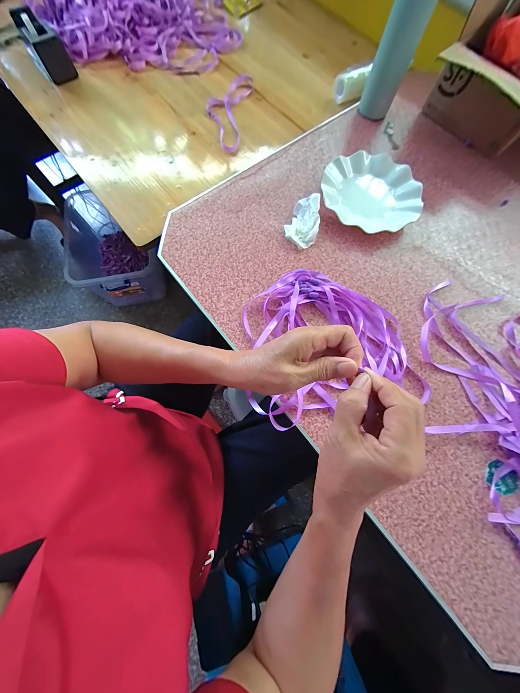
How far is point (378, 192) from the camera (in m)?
0.45
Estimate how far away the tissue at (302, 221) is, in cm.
43.4
